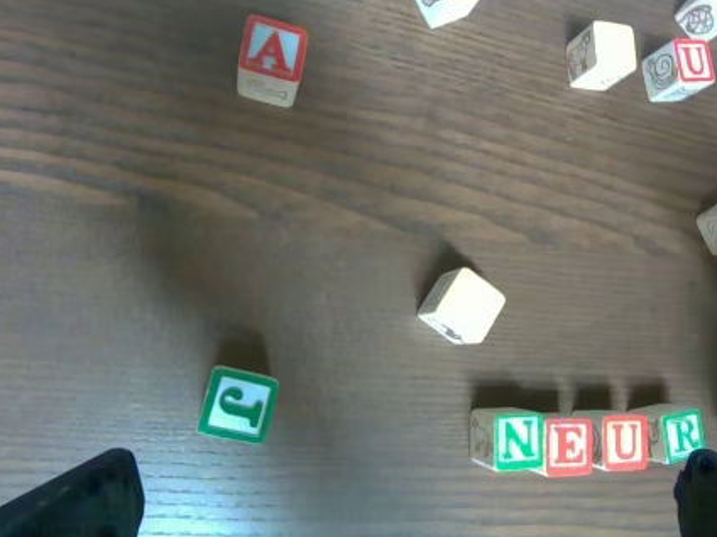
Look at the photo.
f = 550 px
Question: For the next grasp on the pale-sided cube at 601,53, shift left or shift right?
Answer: right

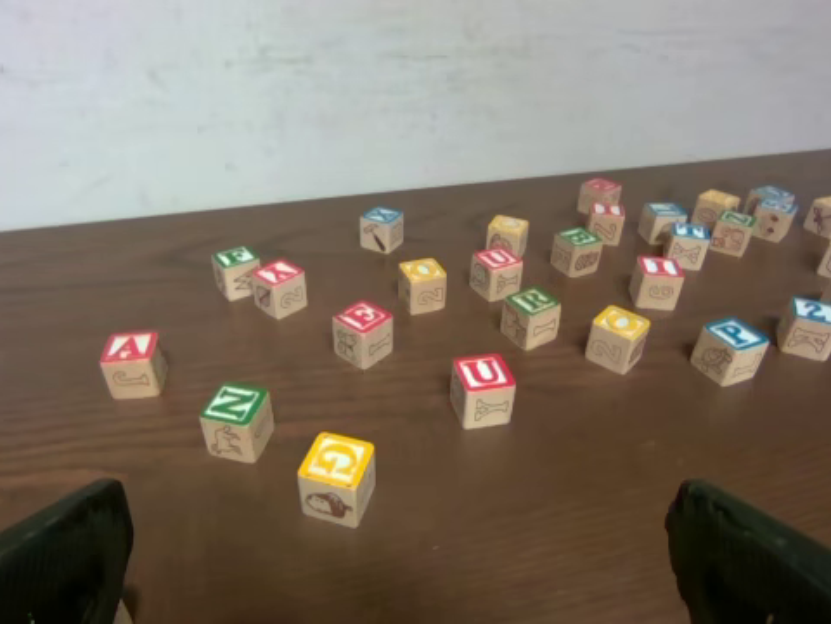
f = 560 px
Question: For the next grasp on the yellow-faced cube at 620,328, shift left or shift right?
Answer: right

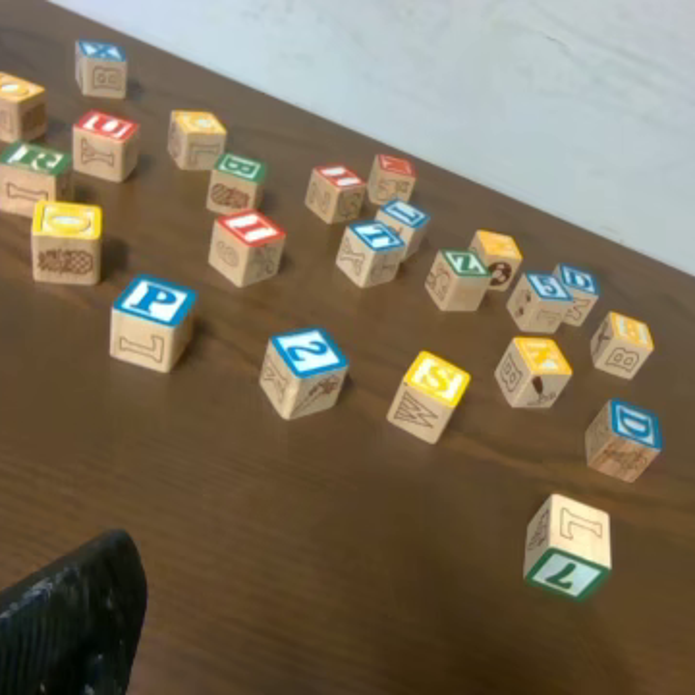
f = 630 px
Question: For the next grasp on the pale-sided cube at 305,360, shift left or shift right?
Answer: left

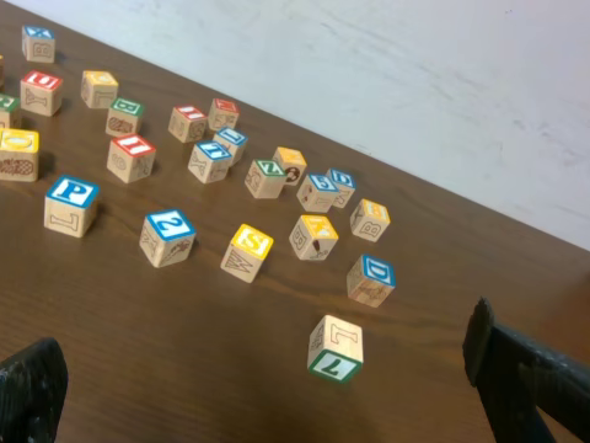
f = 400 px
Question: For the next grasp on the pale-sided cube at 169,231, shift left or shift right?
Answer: left

